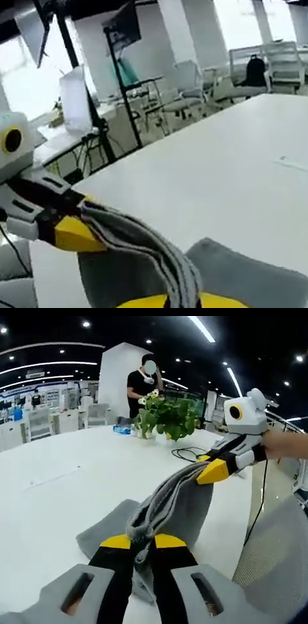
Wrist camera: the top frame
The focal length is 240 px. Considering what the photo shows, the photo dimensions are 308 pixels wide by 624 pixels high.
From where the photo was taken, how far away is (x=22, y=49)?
12.988ft

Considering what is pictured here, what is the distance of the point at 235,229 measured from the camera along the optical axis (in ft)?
1.186

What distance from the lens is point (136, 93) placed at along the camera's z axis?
2559mm

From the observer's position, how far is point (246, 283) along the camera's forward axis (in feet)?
0.844

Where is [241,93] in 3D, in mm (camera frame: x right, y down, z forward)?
(991, -730, 2633)

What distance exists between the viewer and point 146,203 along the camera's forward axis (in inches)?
20.75

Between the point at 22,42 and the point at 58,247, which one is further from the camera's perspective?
the point at 22,42

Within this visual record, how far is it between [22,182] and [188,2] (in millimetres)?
4817

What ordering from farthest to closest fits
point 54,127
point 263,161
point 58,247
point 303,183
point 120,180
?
point 54,127
point 120,180
point 263,161
point 303,183
point 58,247

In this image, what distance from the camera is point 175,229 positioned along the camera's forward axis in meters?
0.413

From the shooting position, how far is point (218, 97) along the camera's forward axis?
3652mm

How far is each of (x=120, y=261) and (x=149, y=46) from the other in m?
5.308

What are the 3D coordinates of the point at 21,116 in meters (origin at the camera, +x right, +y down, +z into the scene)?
(-0.136, -0.042, 0.220)

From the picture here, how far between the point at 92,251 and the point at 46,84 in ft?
15.752

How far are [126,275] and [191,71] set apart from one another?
3592 mm

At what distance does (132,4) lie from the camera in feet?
5.501

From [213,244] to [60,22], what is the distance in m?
0.990

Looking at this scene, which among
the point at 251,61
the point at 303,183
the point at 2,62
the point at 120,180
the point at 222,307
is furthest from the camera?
the point at 2,62

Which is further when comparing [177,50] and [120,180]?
[177,50]

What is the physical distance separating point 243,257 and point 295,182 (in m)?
0.214

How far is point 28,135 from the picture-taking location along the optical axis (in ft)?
0.763

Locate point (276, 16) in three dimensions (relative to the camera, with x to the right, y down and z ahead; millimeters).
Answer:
(3361, -4133, 5529)

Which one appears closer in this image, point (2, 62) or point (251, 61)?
point (251, 61)
